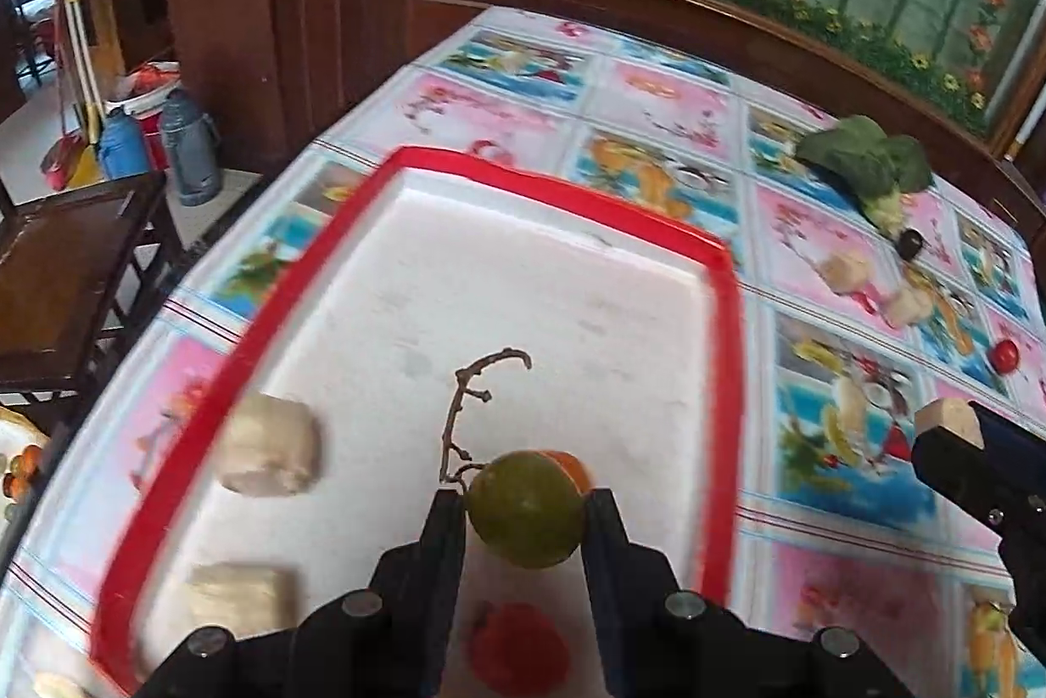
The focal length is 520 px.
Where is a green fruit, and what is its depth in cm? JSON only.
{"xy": [525, 507], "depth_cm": 10.6}
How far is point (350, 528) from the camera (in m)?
0.180
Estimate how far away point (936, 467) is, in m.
0.125
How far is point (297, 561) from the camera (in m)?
0.168
